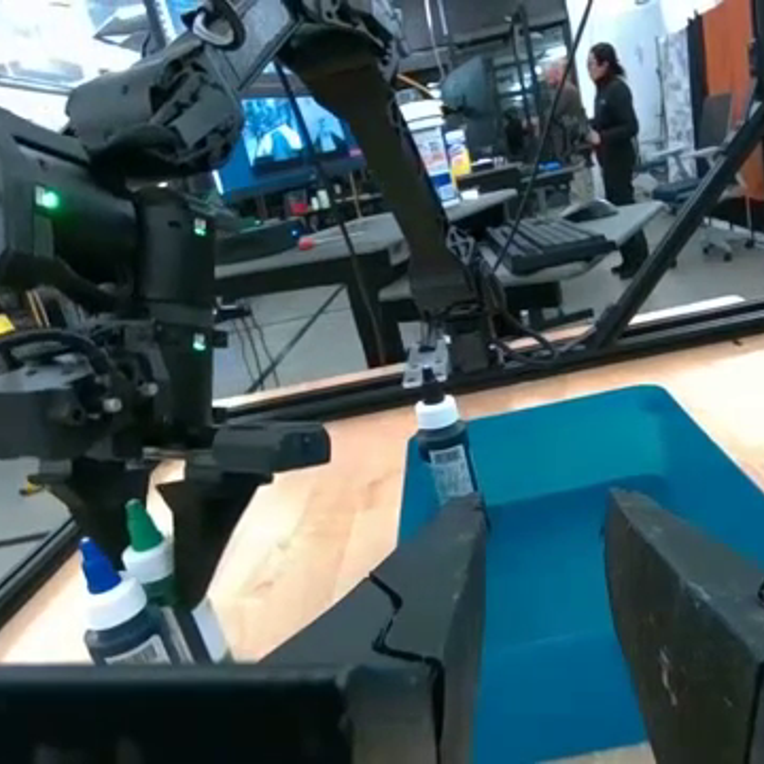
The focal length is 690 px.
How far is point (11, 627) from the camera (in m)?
0.486
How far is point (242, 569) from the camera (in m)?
0.493
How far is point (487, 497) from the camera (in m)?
0.504
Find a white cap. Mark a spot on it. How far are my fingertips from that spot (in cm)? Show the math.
Where the fingertips would meet: at (538, 509), depth ≈ 11.0 cm
White cap: at (113, 605), depth ≈ 31.1 cm
Ahead = object depth - fingertip depth = 31.1 - 11.0 = 20.1 cm
Right of the fingertips ≈ -17.5 cm
Down from the fingertips ≈ 8.0 cm
Distance = sqrt(ahead^2 + right^2 + down^2) = sqrt(20.1^2 + (-17.5)^2 + 8.0^2) = 27.8 cm
